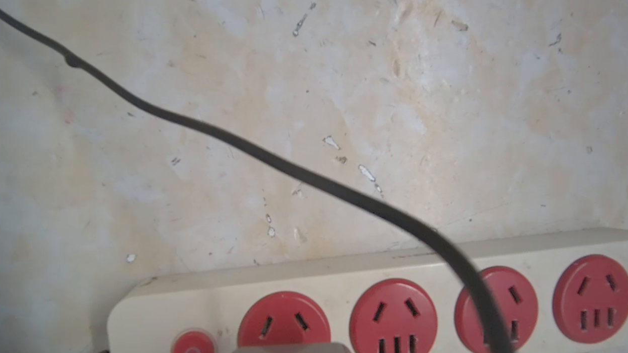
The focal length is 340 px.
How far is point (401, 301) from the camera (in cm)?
13.2
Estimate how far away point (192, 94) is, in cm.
14.4
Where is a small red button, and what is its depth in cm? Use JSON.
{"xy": [195, 349], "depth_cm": 12.7}
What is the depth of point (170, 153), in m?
0.145
